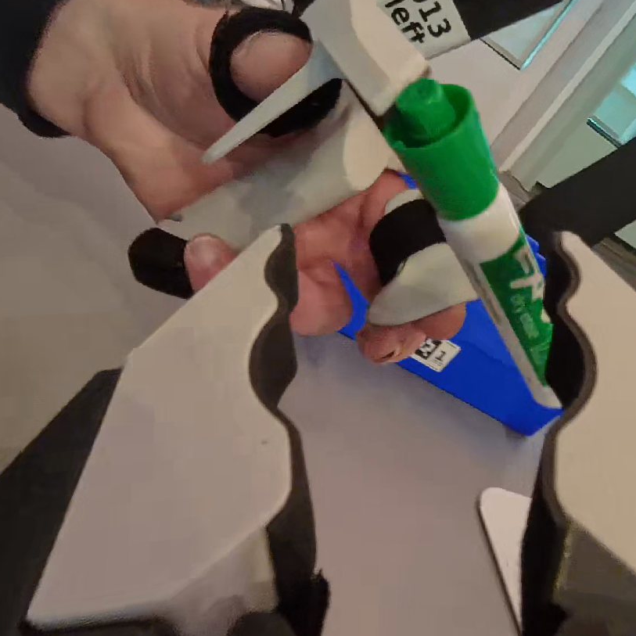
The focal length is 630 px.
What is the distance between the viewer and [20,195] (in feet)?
1.367

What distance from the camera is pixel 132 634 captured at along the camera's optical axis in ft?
0.211

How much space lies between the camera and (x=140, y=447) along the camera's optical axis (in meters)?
0.084

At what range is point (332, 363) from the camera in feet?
1.509

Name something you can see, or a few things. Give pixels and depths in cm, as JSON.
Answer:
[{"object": "blue box", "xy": [483, 382], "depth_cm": 50.3}]

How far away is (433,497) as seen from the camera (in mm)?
405

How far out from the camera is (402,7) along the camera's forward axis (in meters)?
0.243

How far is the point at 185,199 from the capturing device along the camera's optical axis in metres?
0.259

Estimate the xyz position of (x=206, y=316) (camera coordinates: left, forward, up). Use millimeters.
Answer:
(17, 107, 0)

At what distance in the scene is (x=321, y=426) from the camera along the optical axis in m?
0.400
